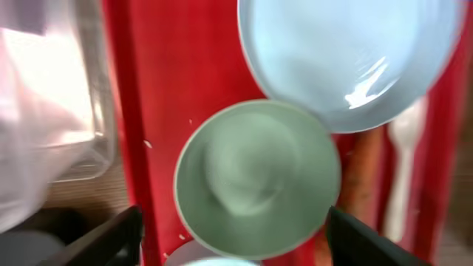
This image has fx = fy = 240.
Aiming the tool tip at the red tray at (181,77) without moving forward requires 45mm left and 27mm up.
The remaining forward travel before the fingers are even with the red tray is 125mm.
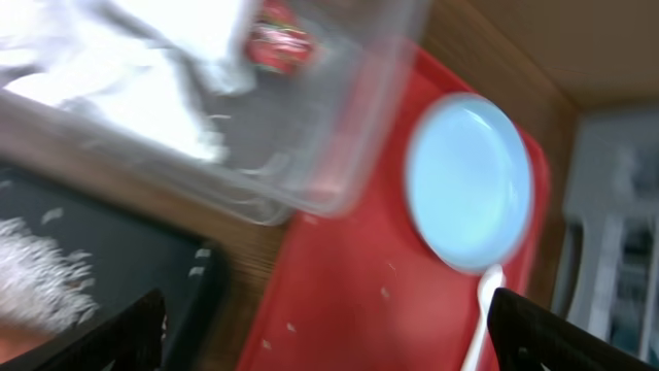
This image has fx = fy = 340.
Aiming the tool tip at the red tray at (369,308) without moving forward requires 37mm right and 168mm down.
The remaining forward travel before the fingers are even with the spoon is 218mm.
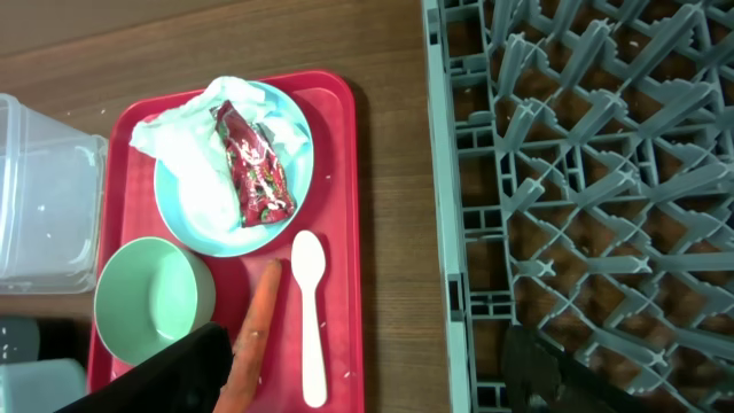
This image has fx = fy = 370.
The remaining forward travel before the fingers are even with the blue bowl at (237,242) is 256mm.
